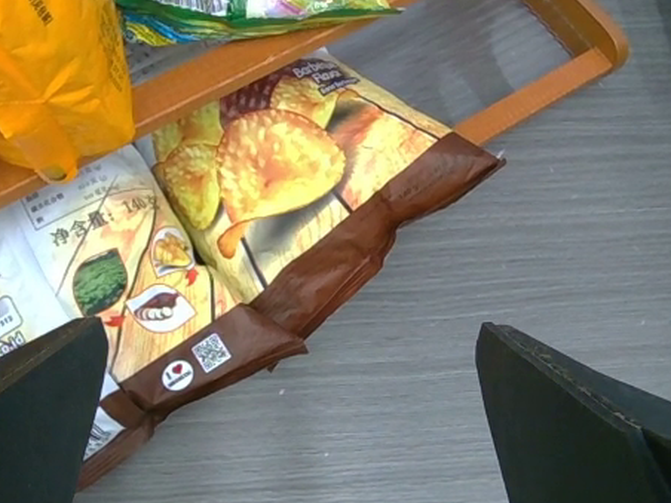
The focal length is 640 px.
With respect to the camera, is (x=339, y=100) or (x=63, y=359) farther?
(x=339, y=100)

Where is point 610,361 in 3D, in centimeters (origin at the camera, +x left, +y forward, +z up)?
(-17.6, 42.0, -7.1)

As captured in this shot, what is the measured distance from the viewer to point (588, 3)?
18.58 inches

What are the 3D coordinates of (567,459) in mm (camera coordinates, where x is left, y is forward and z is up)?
(-36, 102, -33)

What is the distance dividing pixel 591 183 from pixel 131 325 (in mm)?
331

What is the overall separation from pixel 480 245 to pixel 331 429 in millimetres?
158

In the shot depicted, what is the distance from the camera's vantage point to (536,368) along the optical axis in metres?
0.115

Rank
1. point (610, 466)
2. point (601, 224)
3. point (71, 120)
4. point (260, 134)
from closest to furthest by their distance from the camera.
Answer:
1. point (610, 466)
2. point (71, 120)
3. point (260, 134)
4. point (601, 224)

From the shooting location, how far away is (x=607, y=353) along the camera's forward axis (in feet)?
1.384

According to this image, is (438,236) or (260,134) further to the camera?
(438,236)

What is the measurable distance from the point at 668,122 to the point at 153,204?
38.5 centimetres

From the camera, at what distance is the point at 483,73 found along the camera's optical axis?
48.0 centimetres

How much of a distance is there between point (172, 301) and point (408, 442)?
0.169 metres

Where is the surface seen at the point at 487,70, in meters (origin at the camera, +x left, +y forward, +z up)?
(-0.112, 0.482, 0.134)

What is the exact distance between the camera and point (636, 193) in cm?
46.5

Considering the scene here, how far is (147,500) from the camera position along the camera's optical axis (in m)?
0.363

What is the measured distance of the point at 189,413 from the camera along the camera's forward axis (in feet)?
1.252

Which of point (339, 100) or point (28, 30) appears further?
point (339, 100)

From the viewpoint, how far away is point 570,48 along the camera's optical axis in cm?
49.6

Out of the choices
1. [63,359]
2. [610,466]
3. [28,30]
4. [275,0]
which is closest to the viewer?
[610,466]

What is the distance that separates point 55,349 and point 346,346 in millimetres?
297

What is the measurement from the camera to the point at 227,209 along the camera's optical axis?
352mm

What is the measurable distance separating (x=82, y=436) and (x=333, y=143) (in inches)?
9.61
